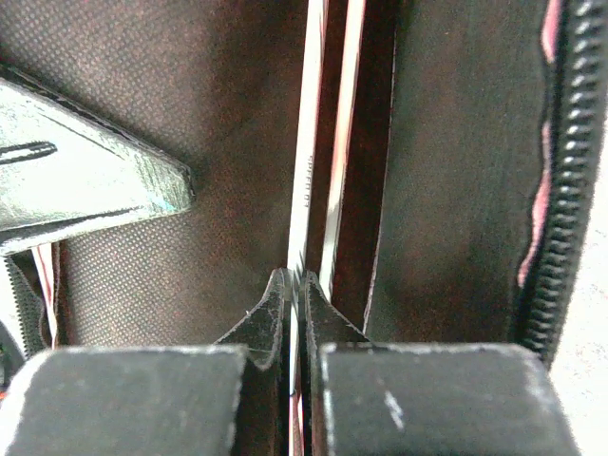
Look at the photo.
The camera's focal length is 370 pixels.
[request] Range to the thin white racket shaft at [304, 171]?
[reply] 0.131 metres
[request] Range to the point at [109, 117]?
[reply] 0.100 metres
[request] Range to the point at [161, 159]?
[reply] 0.101 metres
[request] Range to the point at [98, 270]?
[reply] 0.118 metres
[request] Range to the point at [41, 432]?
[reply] 0.029 metres
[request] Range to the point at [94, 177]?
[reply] 0.099 metres
